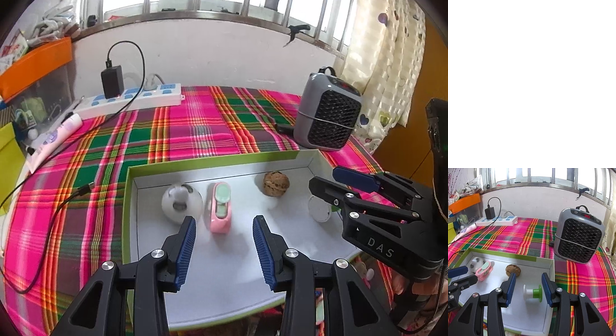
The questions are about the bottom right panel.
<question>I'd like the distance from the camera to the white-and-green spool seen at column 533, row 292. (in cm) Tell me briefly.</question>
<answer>About 12 cm from the camera.</answer>
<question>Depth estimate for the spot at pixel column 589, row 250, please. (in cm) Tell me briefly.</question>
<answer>Approximately 15 cm.</answer>
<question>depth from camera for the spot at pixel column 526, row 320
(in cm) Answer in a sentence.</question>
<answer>The camera is 10 cm from the spot at pixel column 526, row 320.</answer>
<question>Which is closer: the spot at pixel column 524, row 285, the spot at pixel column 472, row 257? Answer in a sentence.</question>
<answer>The spot at pixel column 524, row 285 is closer to the camera.</answer>
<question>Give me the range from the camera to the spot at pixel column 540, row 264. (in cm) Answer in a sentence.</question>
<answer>The camera is 18 cm from the spot at pixel column 540, row 264.</answer>
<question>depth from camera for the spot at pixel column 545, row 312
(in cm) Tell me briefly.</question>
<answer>Approximately 11 cm.</answer>
